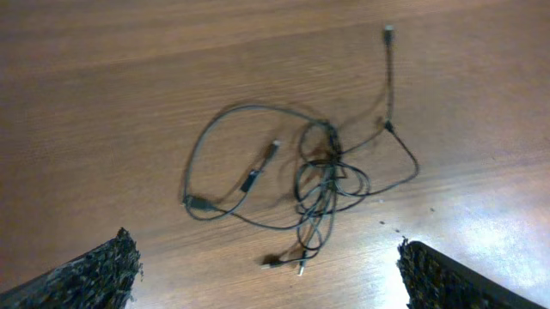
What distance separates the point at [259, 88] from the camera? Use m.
0.384 metres
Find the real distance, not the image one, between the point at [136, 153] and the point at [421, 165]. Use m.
0.405 metres
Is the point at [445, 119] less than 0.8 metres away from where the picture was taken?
yes
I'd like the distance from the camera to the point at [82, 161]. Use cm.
36.3 centimetres
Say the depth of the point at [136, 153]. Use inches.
14.5 inches
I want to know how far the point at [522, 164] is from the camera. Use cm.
43.1 centimetres
